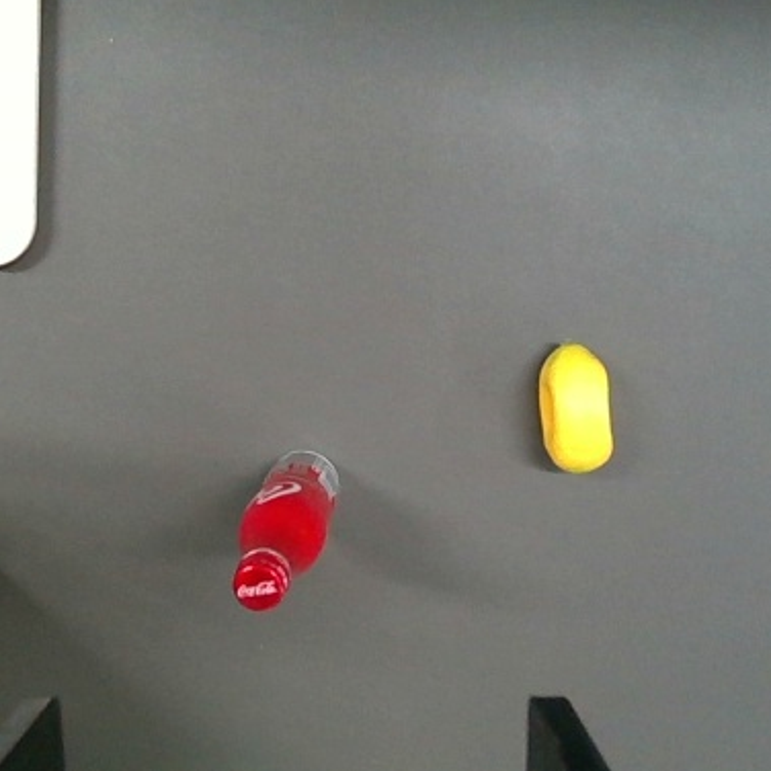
What is the depth value of the coke bottle at (288, 534), in cm?
Answer: 44.2 centimeters
how far is the yellow lemon at (573, 407) in front of gripper along the direction its pointing
Give it in cm.
Answer: 35.4 centimeters
In which lateral direction, left or right, does the yellow lemon at (573, 407) sit relative to the gripper?
Answer: right
pointing line of jaws within 2 centimeters of the coke bottle at (288, 534)
Yes or no?
Answer: no
For the yellow lemon at (573, 407), give the up-or-down offset from the gripper's boresight in the wrist image. Give it in cm.
Answer: up: 3.0 centimeters
